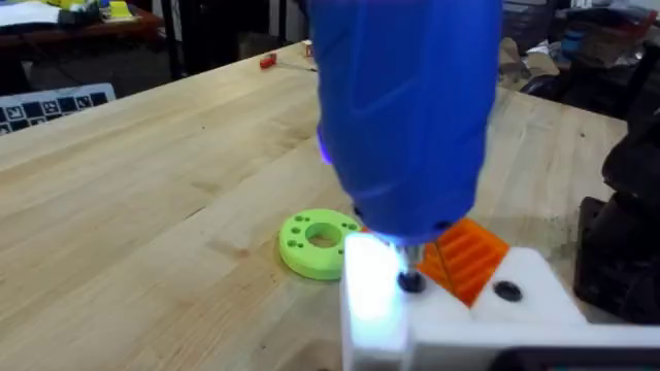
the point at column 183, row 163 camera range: 49 centimeters.
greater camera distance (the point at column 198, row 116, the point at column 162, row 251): The point at column 198, row 116.
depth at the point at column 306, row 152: 55 centimeters.
